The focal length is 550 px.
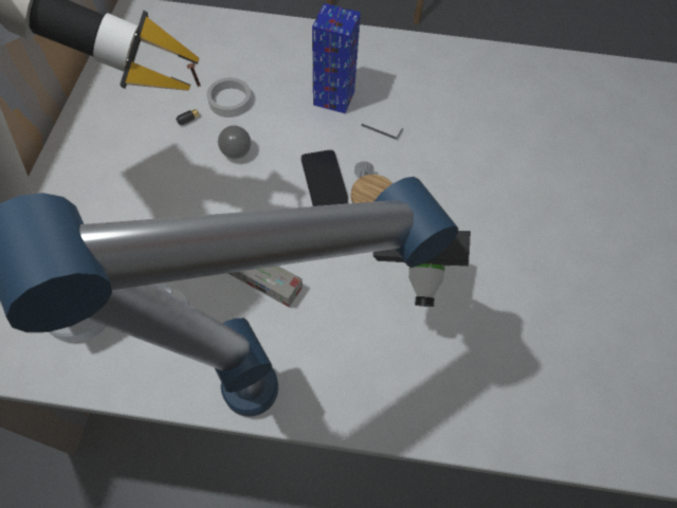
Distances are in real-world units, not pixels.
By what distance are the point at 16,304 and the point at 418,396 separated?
0.68 metres

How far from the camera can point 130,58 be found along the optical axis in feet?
2.33

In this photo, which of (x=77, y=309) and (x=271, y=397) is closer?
(x=77, y=309)

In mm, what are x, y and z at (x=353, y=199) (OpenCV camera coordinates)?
(26, -92, 928)

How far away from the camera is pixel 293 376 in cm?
91.2

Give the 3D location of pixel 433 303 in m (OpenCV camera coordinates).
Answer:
(0.146, 0.076, 0.845)

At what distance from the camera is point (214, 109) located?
1.17m

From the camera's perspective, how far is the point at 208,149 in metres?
1.13

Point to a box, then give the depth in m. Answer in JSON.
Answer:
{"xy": [334, 56], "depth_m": 1.064}

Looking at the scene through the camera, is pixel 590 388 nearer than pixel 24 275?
No

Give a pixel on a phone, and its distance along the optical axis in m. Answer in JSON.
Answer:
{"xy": [324, 178], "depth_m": 1.098}

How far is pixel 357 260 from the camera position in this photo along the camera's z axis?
40.16 inches

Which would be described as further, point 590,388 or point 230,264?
point 590,388

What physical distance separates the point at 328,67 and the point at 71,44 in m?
0.52

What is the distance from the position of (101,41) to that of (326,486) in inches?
47.57

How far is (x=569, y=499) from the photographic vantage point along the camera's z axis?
146.7 cm

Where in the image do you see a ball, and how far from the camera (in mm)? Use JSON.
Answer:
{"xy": [234, 142], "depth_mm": 1070}

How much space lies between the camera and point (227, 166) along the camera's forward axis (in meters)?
1.11

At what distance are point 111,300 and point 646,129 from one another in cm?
118.6

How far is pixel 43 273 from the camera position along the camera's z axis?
0.35m
